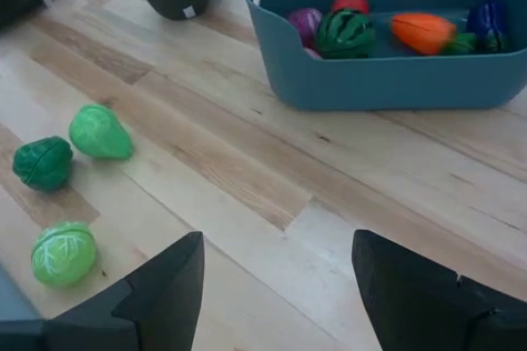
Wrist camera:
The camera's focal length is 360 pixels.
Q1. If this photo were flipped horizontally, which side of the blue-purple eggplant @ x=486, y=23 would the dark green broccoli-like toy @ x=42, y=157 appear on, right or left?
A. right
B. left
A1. A. right

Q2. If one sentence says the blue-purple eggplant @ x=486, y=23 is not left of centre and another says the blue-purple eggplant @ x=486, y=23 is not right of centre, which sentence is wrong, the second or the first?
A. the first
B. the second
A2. B. the second

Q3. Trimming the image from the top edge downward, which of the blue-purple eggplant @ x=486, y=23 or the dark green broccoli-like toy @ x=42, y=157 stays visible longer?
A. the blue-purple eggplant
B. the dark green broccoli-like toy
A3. B. the dark green broccoli-like toy

